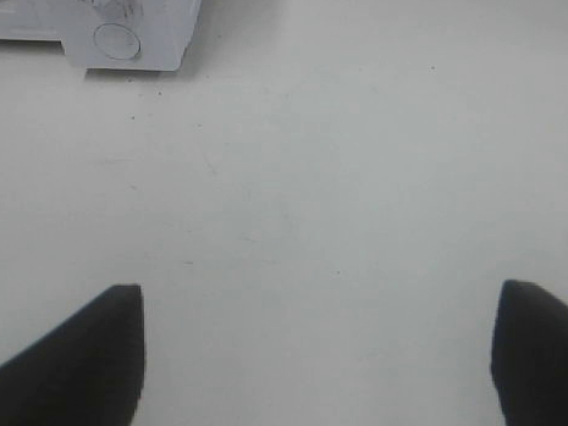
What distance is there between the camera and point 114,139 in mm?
491

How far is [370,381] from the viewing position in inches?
14.15

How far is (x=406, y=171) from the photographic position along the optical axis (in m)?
0.458

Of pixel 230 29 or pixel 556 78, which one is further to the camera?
pixel 230 29

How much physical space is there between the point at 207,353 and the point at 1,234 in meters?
0.174

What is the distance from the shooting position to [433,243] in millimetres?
416

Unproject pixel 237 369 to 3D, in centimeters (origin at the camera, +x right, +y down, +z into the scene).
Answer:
(-2.7, 9.1, 36.9)

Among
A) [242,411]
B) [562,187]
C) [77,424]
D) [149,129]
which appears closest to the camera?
[77,424]

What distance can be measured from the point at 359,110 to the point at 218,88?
0.125 metres

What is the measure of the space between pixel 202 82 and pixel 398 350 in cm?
29.1

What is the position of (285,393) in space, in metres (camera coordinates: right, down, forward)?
(0.001, 0.103, 0.358)

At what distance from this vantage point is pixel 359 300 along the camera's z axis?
0.392 m

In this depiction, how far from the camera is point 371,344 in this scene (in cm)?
37.3

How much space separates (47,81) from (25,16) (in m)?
0.066

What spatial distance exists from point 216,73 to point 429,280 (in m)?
0.267

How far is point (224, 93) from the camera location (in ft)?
1.711

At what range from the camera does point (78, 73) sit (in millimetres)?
542

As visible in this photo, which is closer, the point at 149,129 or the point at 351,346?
the point at 351,346

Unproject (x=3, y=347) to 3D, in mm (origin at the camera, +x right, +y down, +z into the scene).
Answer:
(-167, 80, 386)

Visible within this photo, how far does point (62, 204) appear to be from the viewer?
45.1 centimetres

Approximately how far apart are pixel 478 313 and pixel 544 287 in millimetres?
49

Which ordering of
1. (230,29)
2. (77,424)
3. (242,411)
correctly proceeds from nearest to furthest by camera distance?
1. (77,424)
2. (242,411)
3. (230,29)

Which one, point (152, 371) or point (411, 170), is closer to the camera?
point (152, 371)
